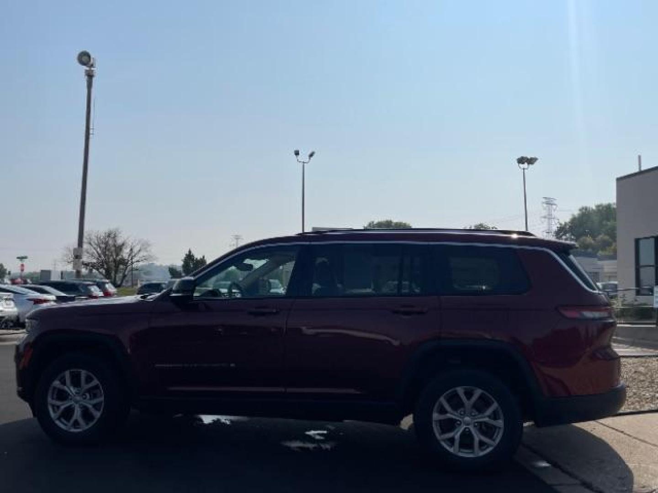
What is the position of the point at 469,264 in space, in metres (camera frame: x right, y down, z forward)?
(1.25, 0.16, 6.72)

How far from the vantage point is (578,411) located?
6379mm

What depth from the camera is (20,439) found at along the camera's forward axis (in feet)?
24.6

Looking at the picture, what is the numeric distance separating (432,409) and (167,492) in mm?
2279

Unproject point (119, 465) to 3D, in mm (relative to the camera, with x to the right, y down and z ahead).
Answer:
(-1817, 1904, 6578)

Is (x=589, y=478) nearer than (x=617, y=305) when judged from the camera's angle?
Yes

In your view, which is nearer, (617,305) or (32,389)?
(32,389)

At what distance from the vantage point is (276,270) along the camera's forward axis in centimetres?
708

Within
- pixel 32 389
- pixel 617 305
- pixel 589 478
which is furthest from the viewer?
pixel 617 305

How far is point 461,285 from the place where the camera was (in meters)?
6.65

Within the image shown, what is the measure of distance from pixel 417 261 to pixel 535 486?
2106mm

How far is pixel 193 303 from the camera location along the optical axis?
23.0 feet

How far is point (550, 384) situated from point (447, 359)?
885mm

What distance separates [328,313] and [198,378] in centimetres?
135

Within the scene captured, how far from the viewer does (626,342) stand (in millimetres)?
17953

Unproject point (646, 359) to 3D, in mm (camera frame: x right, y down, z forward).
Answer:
(5206, 1855, 12445)

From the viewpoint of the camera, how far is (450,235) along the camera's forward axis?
686 centimetres

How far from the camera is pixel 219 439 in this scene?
770 centimetres

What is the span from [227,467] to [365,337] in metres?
1.65

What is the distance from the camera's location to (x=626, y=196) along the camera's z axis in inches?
1081

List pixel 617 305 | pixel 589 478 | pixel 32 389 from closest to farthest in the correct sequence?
pixel 589 478 → pixel 32 389 → pixel 617 305

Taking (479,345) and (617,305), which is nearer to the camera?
(479,345)

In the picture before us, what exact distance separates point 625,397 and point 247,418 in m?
4.15
